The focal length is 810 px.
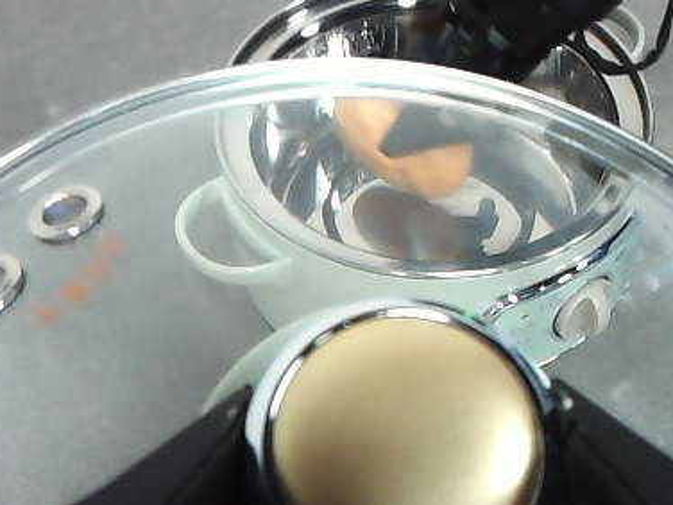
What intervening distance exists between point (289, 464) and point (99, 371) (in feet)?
1.42

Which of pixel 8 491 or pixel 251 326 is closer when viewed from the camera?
pixel 8 491

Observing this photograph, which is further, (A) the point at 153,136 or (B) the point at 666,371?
(B) the point at 666,371

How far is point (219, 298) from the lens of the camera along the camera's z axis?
0.54 m

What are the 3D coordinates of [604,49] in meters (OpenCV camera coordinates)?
(0.159, -0.121, 0.474)

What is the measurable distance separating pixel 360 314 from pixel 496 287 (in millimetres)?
277

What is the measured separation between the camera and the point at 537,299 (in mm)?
390

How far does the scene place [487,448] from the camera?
0.11 meters

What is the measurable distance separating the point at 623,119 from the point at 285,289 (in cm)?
21.1

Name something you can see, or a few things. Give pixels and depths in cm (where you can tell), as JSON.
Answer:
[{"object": "potato", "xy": [380, 128]}, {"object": "glass lid", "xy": [86, 172]}, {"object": "pot", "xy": [247, 271], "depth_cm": 41.3}]

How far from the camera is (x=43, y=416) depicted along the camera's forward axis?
0.50 meters

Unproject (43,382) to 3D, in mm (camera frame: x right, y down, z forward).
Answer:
(-177, 79, 514)

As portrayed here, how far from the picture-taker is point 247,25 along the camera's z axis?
2.335 feet

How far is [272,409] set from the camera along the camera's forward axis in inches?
4.44

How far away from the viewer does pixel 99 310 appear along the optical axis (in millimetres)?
540

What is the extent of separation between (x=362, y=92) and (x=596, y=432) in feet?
0.49

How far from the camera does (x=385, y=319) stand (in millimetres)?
118

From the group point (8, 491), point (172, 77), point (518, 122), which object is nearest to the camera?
point (518, 122)
